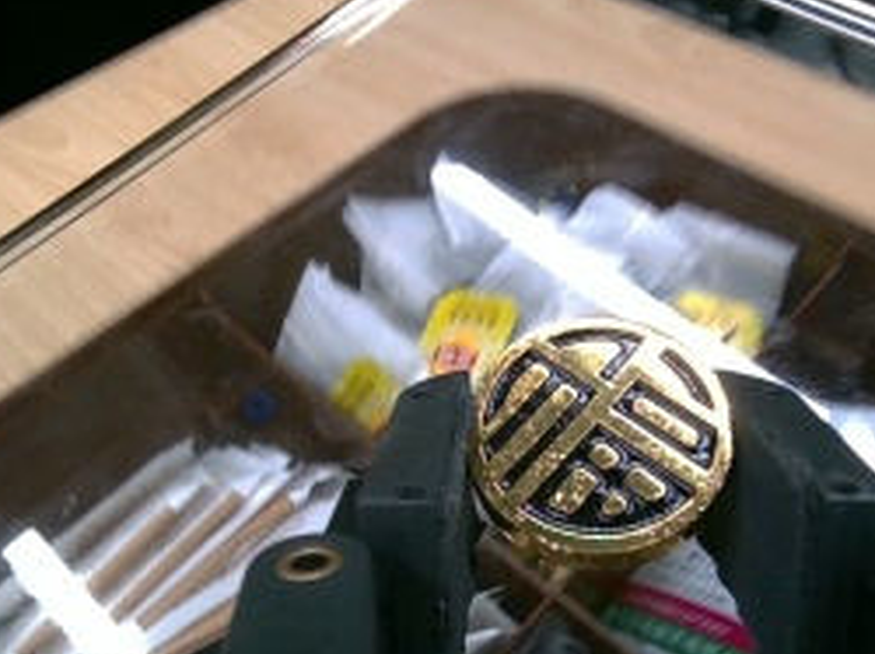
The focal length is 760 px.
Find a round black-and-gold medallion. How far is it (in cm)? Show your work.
Pixel: (600, 438)
Edges: (594, 319), (607, 563)
Apparent span = √((607 − 594)² + (563 − 319)²) = 244 px
Physical span ≈ 3.0 cm
Distance = focal length × physical span ÷ apparent span = 760 × 3.0 ÷ 244 = 9.3 cm
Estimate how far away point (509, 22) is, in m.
0.38
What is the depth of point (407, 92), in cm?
35.1
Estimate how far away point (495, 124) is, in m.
0.24
